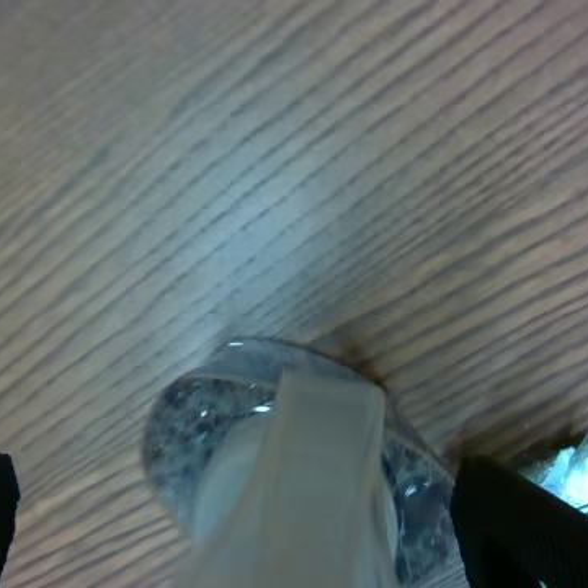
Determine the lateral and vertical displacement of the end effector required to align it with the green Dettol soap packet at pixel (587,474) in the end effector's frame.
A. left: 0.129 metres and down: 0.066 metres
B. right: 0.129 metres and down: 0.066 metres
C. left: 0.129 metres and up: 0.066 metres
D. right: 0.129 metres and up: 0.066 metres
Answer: B.
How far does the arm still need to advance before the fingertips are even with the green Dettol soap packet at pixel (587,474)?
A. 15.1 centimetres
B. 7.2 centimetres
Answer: B.
